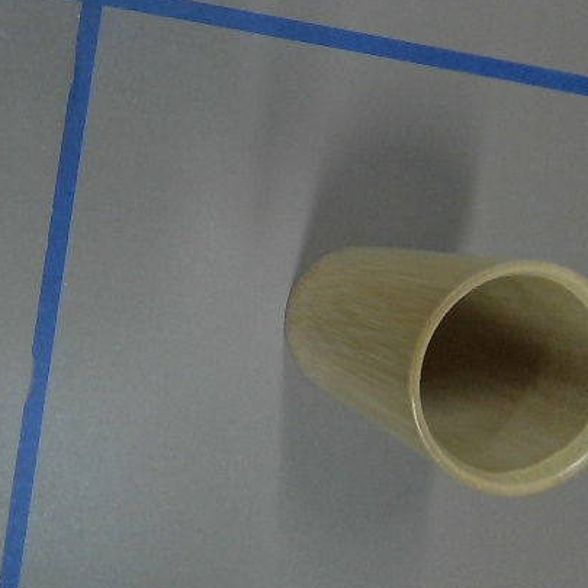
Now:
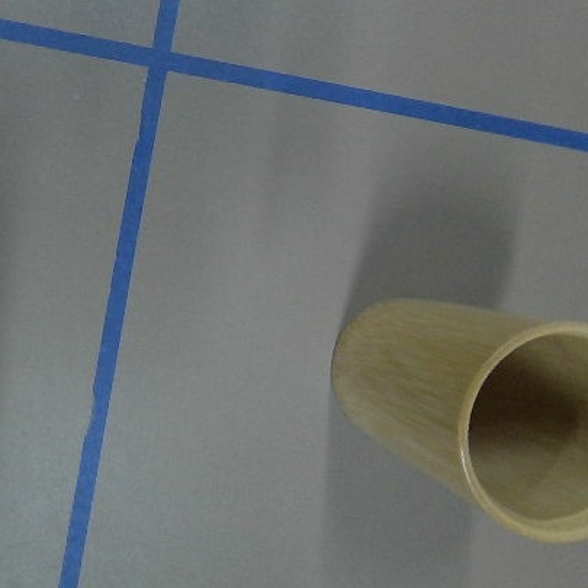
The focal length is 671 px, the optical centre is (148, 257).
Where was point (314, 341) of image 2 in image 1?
[266, 295]
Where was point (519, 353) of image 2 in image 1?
[473, 297]
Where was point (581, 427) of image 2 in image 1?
[540, 374]
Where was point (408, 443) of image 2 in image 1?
[360, 396]
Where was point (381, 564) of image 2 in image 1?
[338, 521]
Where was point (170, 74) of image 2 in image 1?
[106, 9]
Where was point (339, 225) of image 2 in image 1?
[290, 171]
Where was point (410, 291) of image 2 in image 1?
[366, 239]
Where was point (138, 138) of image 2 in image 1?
[73, 80]
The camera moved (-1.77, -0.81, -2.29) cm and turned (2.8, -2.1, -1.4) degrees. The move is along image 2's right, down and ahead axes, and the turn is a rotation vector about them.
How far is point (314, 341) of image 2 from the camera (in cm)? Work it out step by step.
Match in image 1: (266, 295)
Lens distortion: small
With the camera's turn undone = (266, 295) rotated by (-2.8, 2.1, 1.4) degrees = (291, 332)
Parallax in x = 291 - 314 = -23 px
Pixels from centre = 291 - 148 = 143 px
Depth = (focal length * move right - pixels from centre * move ahead) / parallax = (671 * (-1.77) - 143 * (-2.29)) / (-23) = (-1187.67 - (-327.47)) / (-23) = -860.2 / (-23) = 37.4 cm
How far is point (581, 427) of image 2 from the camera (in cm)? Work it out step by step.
Match in image 1: (540, 374)
Lens distortion: small
With the camera's turn undone = (540, 374) rotated by (-2.8, 2.1, 1.4) degrees = (575, 421)
Parallax in x = 575 - 581 = -6 px, too small to triangulate
Estimated depth ~ 28.6 cm
